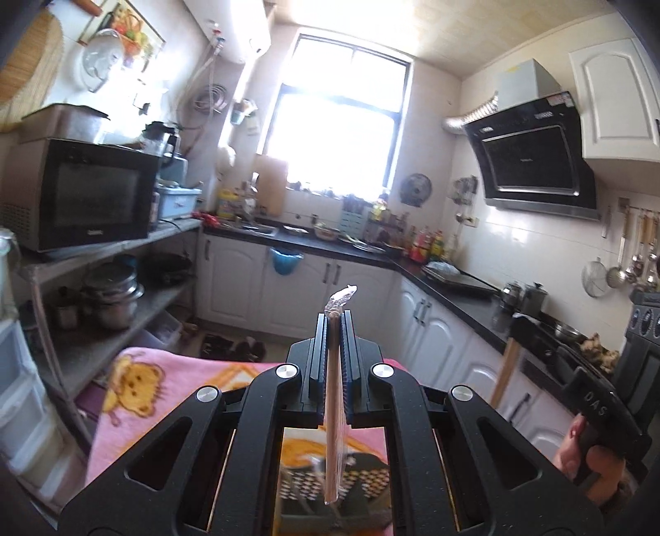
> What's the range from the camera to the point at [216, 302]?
Maybe 1539 mm.
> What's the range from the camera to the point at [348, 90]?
Maybe 1932 mm.
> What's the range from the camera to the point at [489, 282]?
Maybe 1429 mm.
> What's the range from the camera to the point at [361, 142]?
Maybe 2040 mm.
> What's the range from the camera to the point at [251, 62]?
Maybe 1465 mm.
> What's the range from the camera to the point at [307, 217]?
Maybe 2033 mm.
